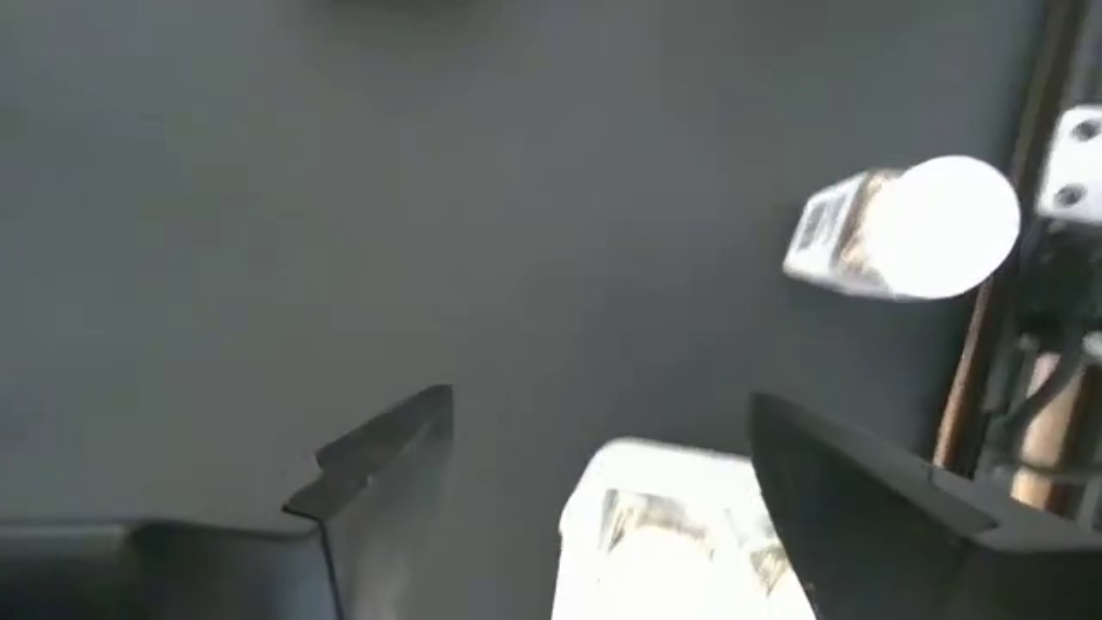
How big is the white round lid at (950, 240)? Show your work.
Actual size ~ 4.5 cm
Edges: (906, 173), (979, 283)
Size in pixels = sqrt((979 - 906)**2 + (283 - 173)**2) = 132 px
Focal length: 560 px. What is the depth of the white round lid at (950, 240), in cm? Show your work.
Distance from the camera = focal length * actual size / size in pixels = 560 * 4.5 / 132 = 19.1 cm
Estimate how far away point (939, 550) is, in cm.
6.2
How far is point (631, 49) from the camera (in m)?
0.305
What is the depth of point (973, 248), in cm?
18.6
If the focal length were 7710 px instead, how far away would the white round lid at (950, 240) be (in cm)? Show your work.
Distance from the camera = focal length * actual size / size in pixels = 7710 * 4.5 / 132 = 262.8 cm
